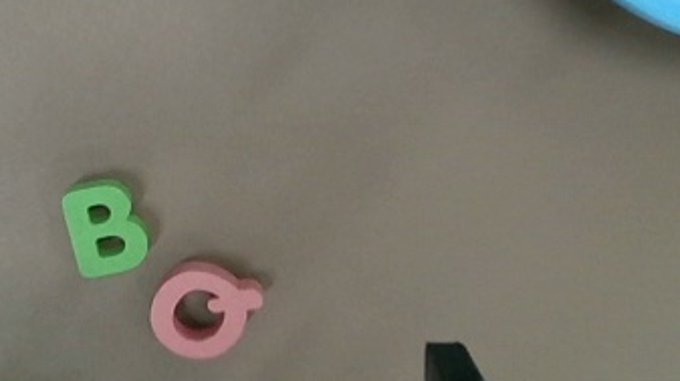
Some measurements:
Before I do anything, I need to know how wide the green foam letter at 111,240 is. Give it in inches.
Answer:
0.9 inches
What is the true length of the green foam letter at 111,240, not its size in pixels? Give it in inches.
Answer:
1.3 inches
